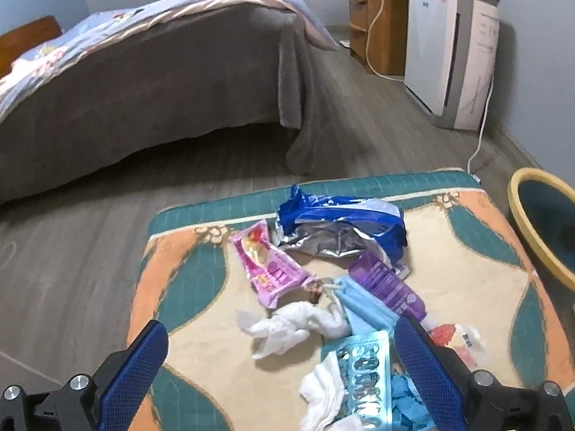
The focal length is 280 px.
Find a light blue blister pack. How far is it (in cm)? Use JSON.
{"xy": [365, 384], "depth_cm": 21.0}
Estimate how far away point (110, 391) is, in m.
0.063
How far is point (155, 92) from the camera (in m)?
0.649
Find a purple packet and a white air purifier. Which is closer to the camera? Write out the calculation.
Purple packet: pixel (388, 290), depth ≈ 25.8 cm
White air purifier: pixel (452, 53), depth ≈ 70.5 cm
Comparison: 25.8 < 70.5
Closer: purple packet
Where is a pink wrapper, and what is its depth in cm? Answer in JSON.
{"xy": [269, 267], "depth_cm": 30.9}
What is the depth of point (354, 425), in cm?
18.3
